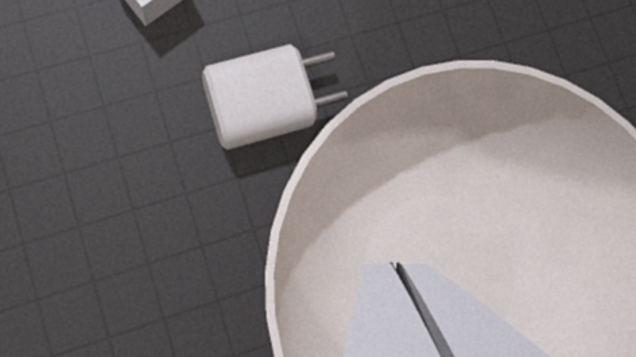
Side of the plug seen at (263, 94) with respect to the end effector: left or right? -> Left.
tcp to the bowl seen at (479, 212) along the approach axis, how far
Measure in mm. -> 142 mm.
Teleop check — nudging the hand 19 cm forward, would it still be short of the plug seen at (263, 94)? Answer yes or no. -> No.
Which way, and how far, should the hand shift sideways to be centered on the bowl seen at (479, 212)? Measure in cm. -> Right by 8.1 cm.
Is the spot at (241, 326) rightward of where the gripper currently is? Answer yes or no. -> No.
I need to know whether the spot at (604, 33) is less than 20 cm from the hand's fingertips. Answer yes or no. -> No.
